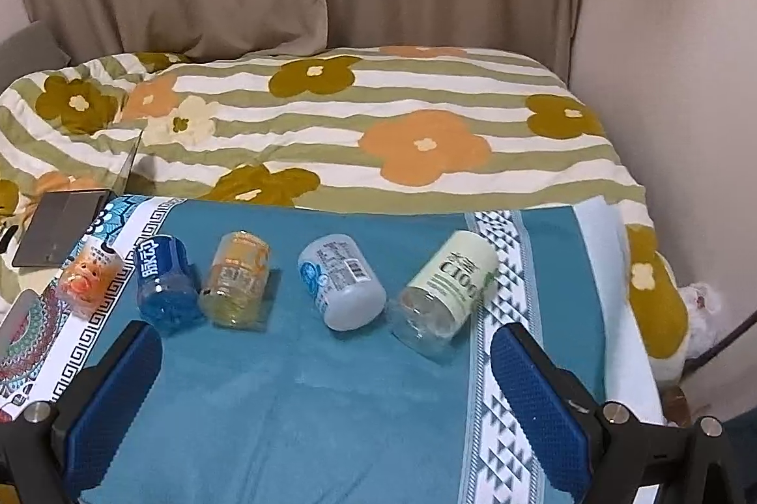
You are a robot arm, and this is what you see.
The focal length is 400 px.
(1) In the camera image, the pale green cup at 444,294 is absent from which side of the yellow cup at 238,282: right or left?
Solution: left
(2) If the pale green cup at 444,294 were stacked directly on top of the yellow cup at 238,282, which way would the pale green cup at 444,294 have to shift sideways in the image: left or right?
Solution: left
